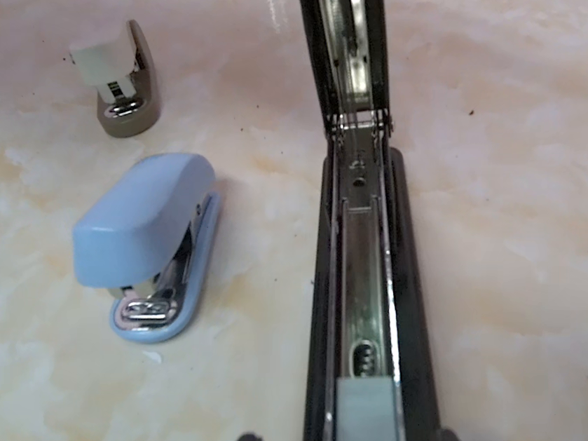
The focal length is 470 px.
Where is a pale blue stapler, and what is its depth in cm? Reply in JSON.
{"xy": [143, 238], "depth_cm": 13.1}
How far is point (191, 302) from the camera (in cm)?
15.2
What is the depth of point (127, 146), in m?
0.219
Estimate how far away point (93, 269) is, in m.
0.130
